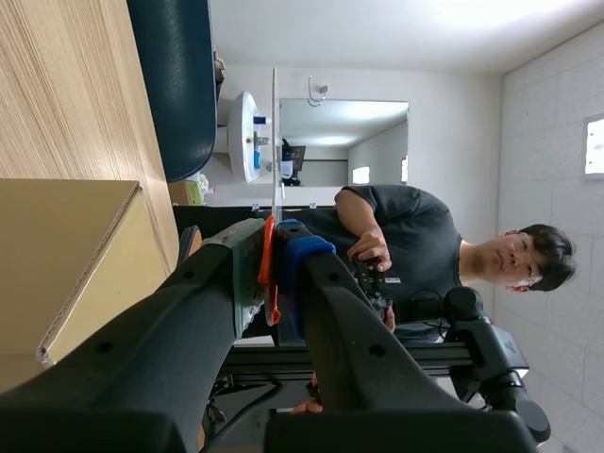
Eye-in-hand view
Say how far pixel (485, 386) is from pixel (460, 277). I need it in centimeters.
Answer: 41cm.
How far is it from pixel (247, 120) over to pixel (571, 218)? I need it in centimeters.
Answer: 198cm.
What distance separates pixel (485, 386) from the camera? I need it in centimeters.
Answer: 84cm.
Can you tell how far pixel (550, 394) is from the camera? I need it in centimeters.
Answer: 220cm.
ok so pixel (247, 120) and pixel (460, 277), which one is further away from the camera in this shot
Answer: Pixel (247, 120).
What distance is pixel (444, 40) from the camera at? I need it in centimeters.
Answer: 215cm.
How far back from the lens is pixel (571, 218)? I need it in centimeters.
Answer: 206cm.
